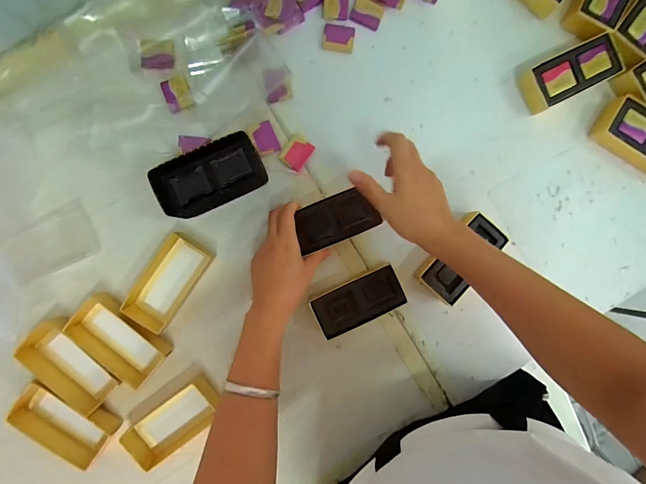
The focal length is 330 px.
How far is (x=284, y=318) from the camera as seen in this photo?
0.351 meters

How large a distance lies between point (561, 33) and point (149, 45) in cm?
52.9

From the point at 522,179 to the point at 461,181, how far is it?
82 millimetres

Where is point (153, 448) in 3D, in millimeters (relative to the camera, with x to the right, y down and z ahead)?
(-225, 274, 440)

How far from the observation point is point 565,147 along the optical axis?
1.472 feet

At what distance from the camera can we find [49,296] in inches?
16.41

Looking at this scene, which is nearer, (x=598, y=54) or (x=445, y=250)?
(x=445, y=250)

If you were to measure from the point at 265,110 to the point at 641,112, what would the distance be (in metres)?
0.479

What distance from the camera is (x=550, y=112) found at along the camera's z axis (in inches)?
17.43

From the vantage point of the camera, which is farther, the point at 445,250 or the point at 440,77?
the point at 440,77

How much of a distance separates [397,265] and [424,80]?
246 mm

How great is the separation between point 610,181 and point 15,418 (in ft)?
2.695

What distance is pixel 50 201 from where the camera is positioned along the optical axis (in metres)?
0.401

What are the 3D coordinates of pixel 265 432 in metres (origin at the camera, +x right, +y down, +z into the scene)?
(-0.052, 0.171, 0.297)

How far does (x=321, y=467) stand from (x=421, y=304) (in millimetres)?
261

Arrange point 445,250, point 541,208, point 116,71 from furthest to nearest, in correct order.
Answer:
point 541,208, point 116,71, point 445,250

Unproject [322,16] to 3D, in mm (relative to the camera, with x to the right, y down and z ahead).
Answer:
(0, -288, 424)

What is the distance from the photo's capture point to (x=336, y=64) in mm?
430

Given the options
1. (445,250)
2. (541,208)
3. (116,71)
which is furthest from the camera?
(541,208)

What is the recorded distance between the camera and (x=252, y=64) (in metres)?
0.418

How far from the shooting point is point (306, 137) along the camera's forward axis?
0.430 metres

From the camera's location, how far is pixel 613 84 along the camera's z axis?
43.9cm
